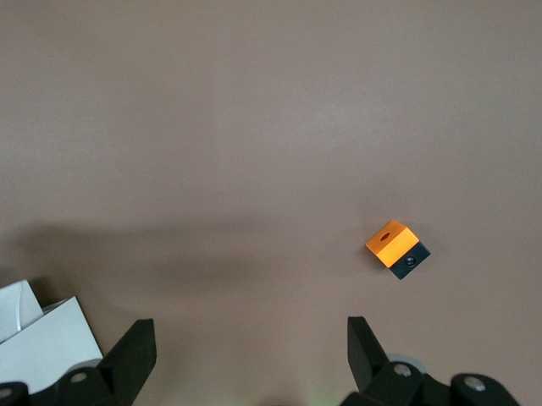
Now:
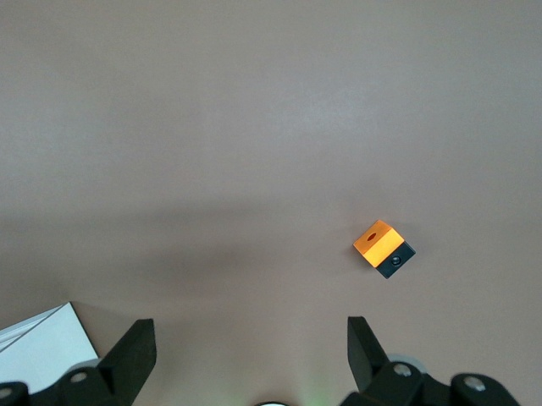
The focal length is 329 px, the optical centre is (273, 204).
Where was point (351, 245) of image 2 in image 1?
[364, 245]
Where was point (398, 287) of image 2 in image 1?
[412, 288]
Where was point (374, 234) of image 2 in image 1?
[388, 234]
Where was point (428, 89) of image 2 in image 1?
[445, 88]
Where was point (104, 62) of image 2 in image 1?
[120, 54]
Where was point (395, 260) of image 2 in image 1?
[410, 260]
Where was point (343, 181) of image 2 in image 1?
[356, 179]
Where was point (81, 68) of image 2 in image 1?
[97, 61]
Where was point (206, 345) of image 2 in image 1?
[212, 345]
